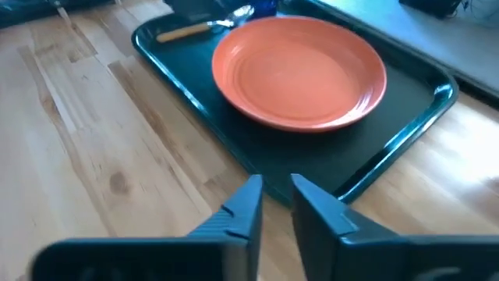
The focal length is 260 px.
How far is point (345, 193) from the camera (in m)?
0.27
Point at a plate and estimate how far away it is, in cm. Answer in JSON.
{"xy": [300, 72], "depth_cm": 40.2}
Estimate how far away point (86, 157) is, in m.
0.30
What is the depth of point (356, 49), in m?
0.40
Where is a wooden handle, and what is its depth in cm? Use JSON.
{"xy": [192, 30], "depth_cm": 47.0}
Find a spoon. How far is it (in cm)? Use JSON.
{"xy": [236, 18], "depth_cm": 49.7}
